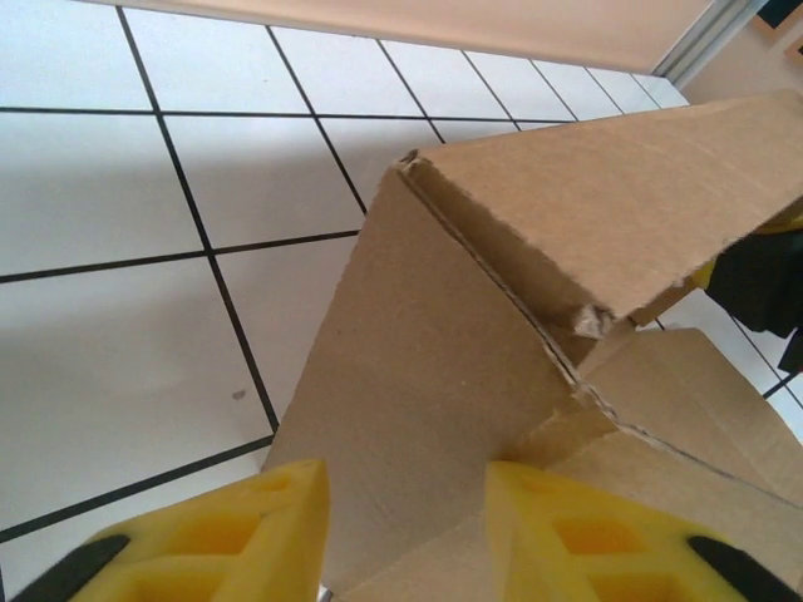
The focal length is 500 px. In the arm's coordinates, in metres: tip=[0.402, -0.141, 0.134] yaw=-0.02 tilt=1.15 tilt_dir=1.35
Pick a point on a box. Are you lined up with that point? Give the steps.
Box: pixel (506, 247)
Going straight down, the gripper lands at: (269, 577)
Error right in the picture ≈ -0.001 m
Error up in the picture ≈ 0.027 m
Picture right, in the arm's axes = (cos(yaw), sin(yaw)) = (cos(-0.02), sin(-0.02)) = (1.000, -0.020)
Picture up, in the arm's axes = (-sin(yaw), cos(yaw)) = (0.020, 1.000)
Move = error right × picture right + error up × picture up = -0.001 × (1.000, -0.020) + 0.027 × (0.020, 1.000) = (0.000, 0.027) m
Goal = tip + move = (0.402, -0.141) + (0.000, 0.027) = (0.402, -0.114) m
Length of the move = √(0.000² + 0.027²) = 0.027 m
Lined up (within 0.02 m)? 0.027 ≥ 0.02, so no
